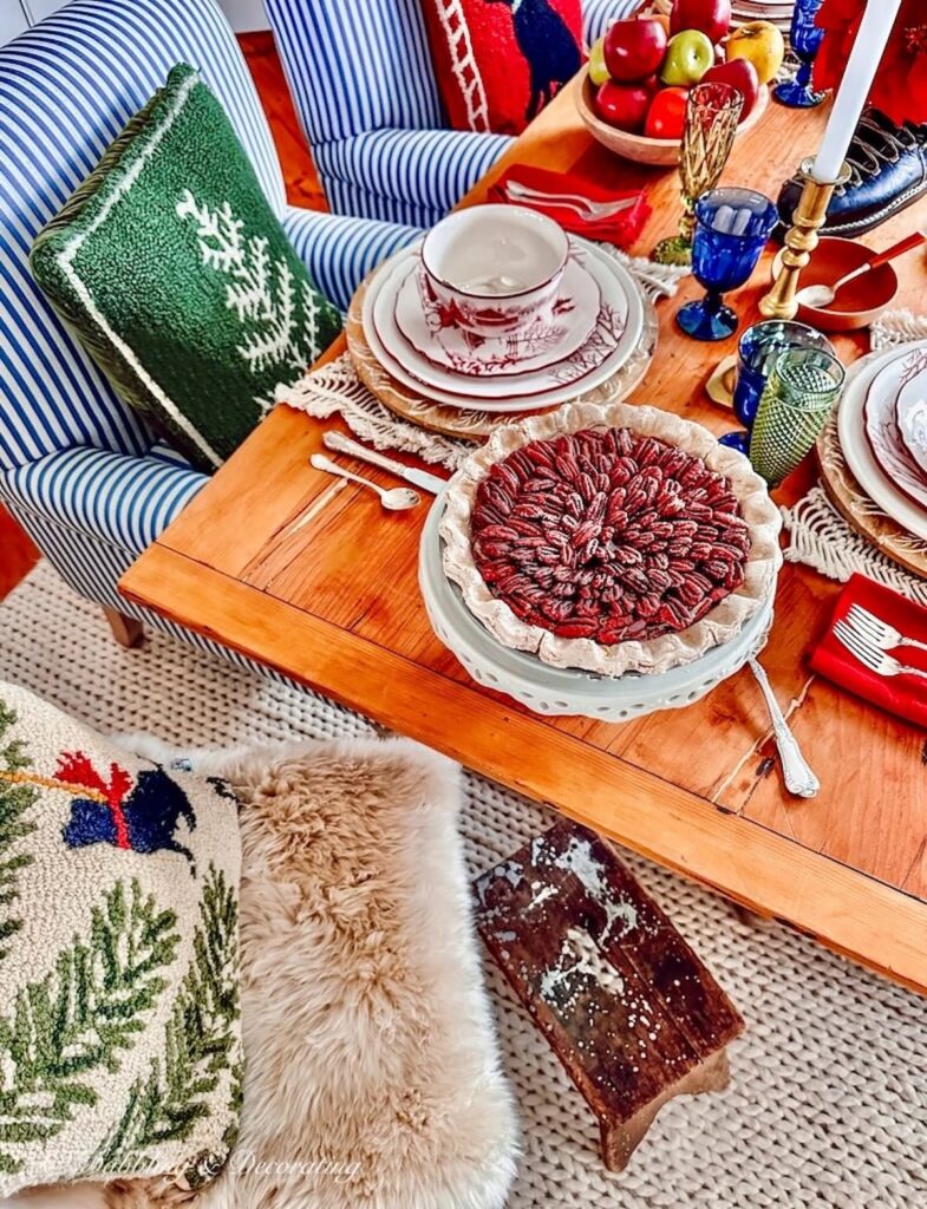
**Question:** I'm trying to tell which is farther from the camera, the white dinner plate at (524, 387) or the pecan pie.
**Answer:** white dinner plate

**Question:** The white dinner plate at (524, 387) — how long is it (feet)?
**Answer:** 0.9

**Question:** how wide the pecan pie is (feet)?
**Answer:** 0.9

